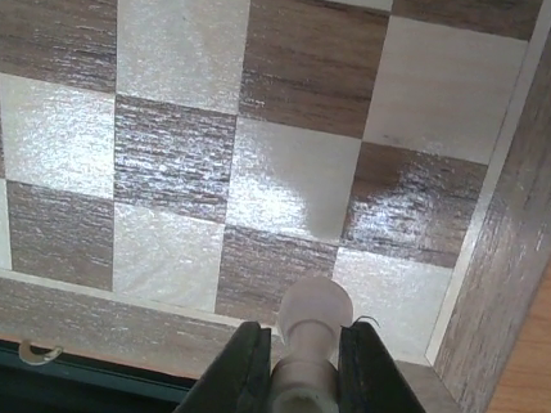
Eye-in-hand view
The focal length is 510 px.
Tell me the distance from the viewpoint to pixel (305, 58).
Options: 4.4 inches | 2.3 inches
Answer:
4.4 inches
Tell me the distance from the viewpoint to pixel (35, 110).
Options: 5.1 inches | 7.9 inches
Answer:
5.1 inches
Tell me the distance from the viewpoint to pixel (234, 248).
Options: 5.4 inches | 8.5 inches
Answer:
5.4 inches
